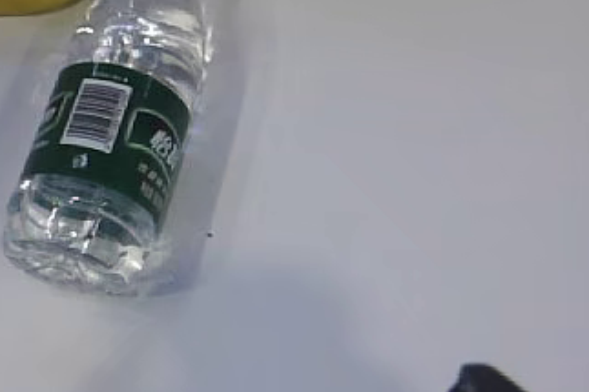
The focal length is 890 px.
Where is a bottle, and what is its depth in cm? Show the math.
Position in the image: (113, 123)
Edges: (55, 85), (190, 119)
Apparent size = √((190 - 55)² + (119 - 85)²) = 139 px
Real size ≈ 5.8 cm
Distance = focal length · real size / apparent size = 890 · 5.8 / 139 = 37.1 cm
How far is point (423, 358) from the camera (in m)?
0.353
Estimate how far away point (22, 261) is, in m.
0.364
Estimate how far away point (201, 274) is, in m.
0.384
